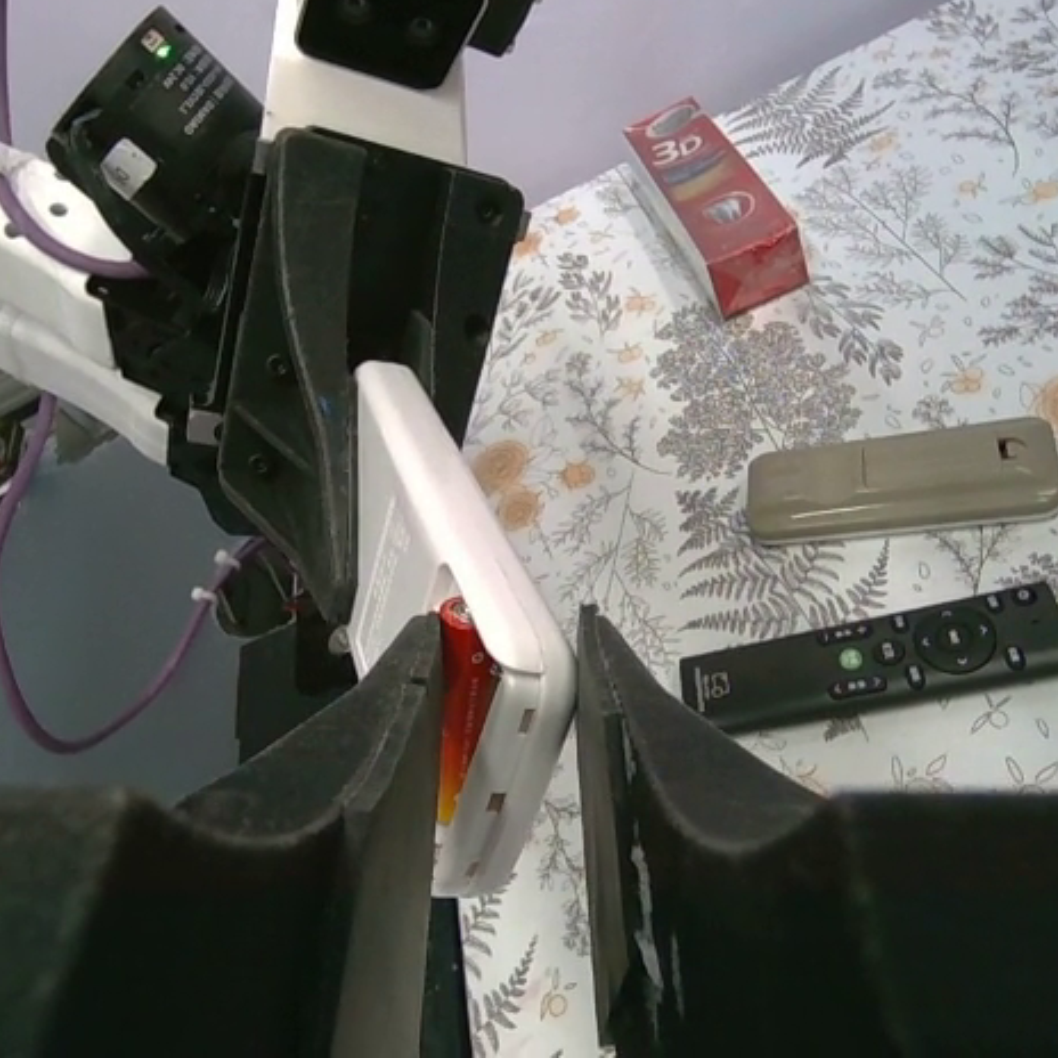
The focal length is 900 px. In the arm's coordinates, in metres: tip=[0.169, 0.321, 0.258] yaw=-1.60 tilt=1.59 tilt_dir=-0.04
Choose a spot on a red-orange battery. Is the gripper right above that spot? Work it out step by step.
Red-orange battery: pixel (468, 669)
Going straight down, the gripper lands at: (514, 635)
Gap right in the image ≈ -0.006 m
Gap up in the image ≈ -0.008 m
Image right, in the arm's axes = (cos(yaw), sin(yaw)) = (cos(-1.60), sin(-1.60)) = (-0.029, -1.000)
Image up, in the arm's axes = (-sin(yaw), cos(yaw)) = (1.000, -0.029)
Move = gap right · image right + gap up · image up = -0.006 · (-0.029, -1.000) + (-0.008) · (1.000, -0.029) = (-0.008, 0.006) m
Goal = tip + move = (0.169, 0.321) + (-0.008, 0.006) = (0.161, 0.327) m
Length of the move = √((-0.008)² + 0.006²) = 0.010 m
Lined up (within 0.02 m)? 0.010 < 0.02, so yes
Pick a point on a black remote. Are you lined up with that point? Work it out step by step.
Black remote: pixel (1006, 637)
Going straight down, the gripper lands at: (514, 635)
Gap right in the image ≈ 0.104 m
Gap up in the image ≈ 0.108 m
Image right, in the arm's axes = (cos(yaw), sin(yaw)) = (cos(-1.60), sin(-1.60)) = (-0.029, -1.000)
Image up, in the arm's axes = (-sin(yaw), cos(yaw)) = (1.000, -0.029)
Move = gap right · image right + gap up · image up = 0.104 · (-0.029, -1.000) + 0.108 · (1.000, -0.029) = (0.105, -0.107) m
Goal = tip + move = (0.169, 0.321) + (0.105, -0.107) = (0.274, 0.214) m
Length of the move = √(0.105² + (-0.107)²) = 0.150 m
Lined up (within 0.02 m)? 0.150 ≥ 0.02, so no
